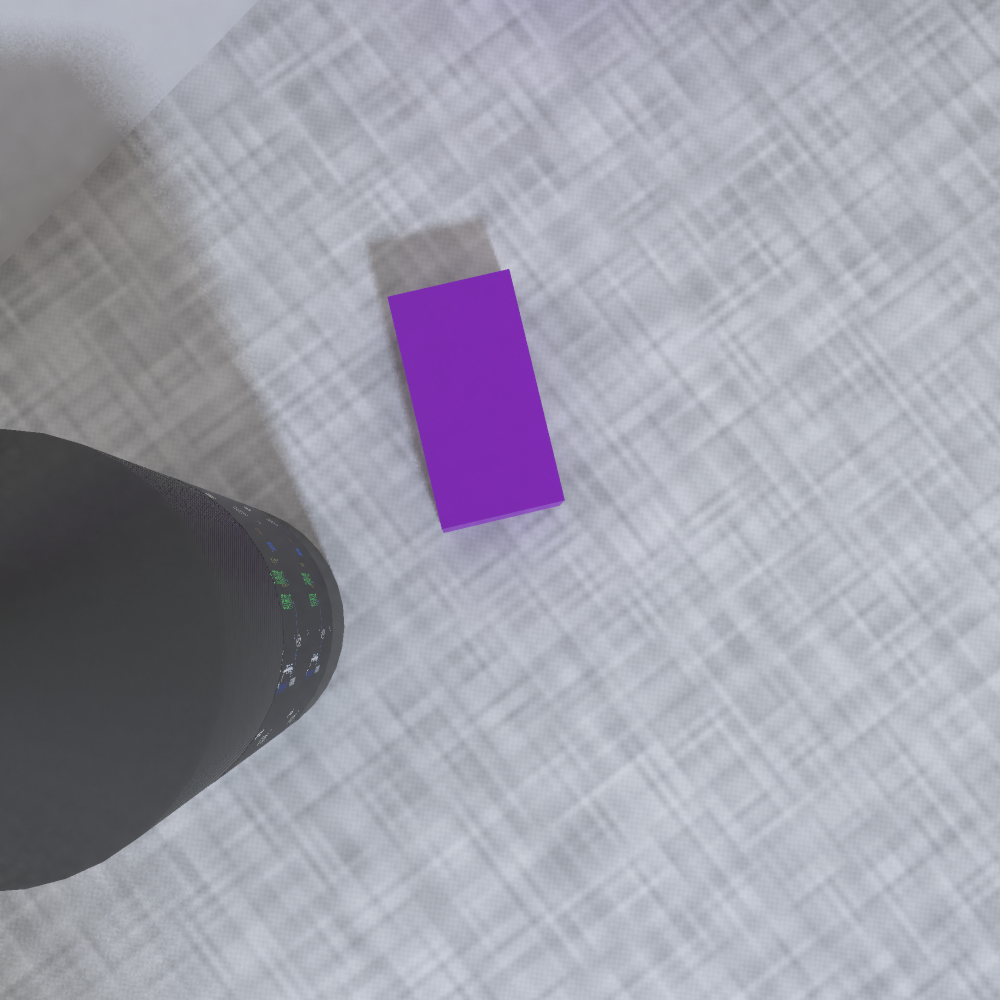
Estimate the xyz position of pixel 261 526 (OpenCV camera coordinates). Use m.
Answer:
(-0.068, 0.008, 0.376)

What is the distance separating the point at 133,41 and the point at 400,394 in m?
0.151

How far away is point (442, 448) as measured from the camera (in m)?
0.461

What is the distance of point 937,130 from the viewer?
503mm

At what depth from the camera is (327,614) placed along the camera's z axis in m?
0.433

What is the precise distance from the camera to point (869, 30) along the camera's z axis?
505 millimetres

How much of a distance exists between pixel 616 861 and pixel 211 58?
33.4 centimetres

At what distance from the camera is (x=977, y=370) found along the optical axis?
0.497m

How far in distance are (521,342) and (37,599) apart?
271mm

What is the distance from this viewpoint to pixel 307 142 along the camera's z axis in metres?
0.498

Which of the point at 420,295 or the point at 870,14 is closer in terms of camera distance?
the point at 420,295

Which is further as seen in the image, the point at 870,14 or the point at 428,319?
the point at 870,14

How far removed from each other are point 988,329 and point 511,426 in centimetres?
18.7

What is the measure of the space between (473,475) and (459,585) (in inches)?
1.93

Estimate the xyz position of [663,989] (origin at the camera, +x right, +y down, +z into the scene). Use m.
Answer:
(0.059, 0.177, 0.480)

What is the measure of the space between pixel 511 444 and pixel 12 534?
255 mm

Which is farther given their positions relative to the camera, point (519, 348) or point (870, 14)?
point (870, 14)

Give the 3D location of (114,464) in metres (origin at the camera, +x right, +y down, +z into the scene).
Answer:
(-0.074, -0.007, 0.255)

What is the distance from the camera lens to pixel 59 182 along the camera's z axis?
48.2cm

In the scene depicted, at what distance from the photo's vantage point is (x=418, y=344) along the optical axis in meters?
0.463

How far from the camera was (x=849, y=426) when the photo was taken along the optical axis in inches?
19.49
